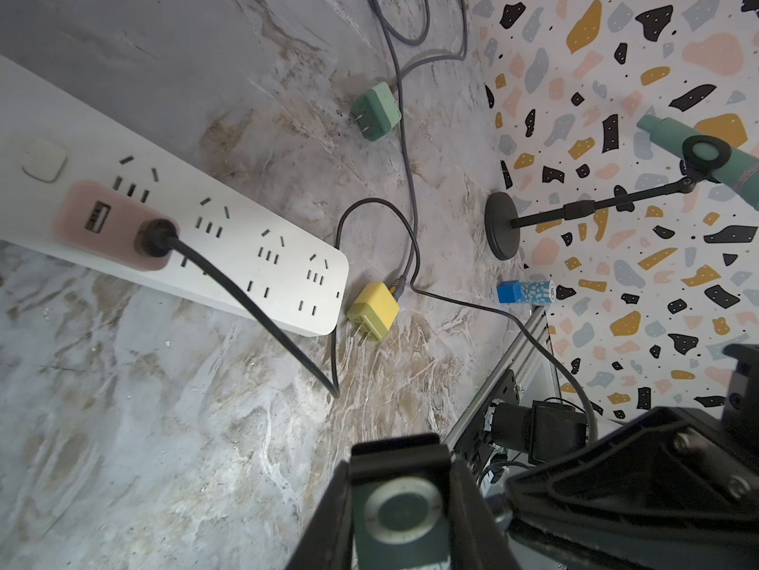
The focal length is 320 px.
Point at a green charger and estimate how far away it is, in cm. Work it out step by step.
Pixel: (377, 111)
Edges: (356, 124), (395, 100)
Apparent size = sqrt((395 - 356)^2 + (124 - 100)^2) = 46 px
Physical size ≈ 4.9 cm
Distance from the camera = focal length * physical size / apparent size = 320 * 4.9 / 46 = 34.1 cm
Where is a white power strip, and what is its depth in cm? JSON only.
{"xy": [223, 247], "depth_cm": 21.7}
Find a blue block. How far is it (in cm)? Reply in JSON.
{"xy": [510, 292], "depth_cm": 57.2}
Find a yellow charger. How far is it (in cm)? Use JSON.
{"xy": [372, 312], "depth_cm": 32.0}
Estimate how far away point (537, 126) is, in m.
0.614
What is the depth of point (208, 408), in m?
0.232
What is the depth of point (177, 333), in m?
0.220
